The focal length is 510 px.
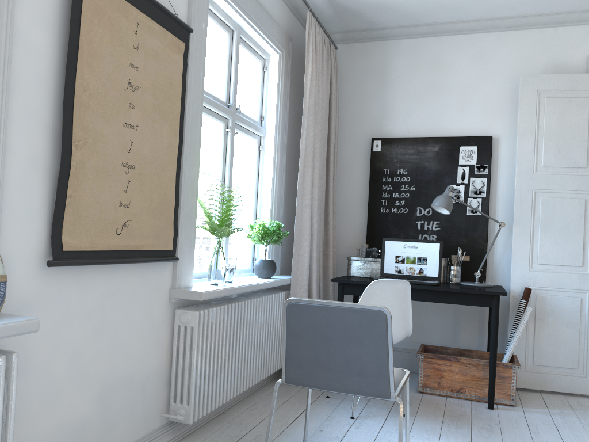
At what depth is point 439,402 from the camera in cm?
337

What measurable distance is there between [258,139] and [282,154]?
0.77 ft

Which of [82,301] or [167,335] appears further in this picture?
[167,335]

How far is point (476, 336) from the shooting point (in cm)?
401

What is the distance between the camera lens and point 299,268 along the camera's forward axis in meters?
3.65

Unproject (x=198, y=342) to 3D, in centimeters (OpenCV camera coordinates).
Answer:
(-47, 55, 250)

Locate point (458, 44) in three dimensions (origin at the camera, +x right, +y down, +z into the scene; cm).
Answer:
(133, -151, 413)

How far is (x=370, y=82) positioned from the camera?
4361 millimetres

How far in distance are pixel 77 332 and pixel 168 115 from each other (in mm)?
1029

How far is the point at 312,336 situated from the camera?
1.99 meters

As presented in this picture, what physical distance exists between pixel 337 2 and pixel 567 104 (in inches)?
73.0

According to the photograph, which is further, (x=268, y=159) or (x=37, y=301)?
(x=268, y=159)

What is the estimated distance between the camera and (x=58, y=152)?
1.78m

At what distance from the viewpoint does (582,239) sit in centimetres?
370

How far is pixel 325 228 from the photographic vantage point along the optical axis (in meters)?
4.13

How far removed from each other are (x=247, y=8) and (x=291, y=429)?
8.09 ft

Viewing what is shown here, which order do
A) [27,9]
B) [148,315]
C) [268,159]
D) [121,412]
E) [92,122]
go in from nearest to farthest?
[27,9], [92,122], [121,412], [148,315], [268,159]

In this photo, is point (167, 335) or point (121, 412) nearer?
point (121, 412)

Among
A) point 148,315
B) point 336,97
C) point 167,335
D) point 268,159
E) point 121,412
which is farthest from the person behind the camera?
point 336,97

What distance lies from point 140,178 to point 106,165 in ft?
0.73

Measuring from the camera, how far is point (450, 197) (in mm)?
3636

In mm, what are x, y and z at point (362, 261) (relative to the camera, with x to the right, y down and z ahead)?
(524, 242, 3956)

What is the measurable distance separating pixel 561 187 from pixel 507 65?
1.06 meters
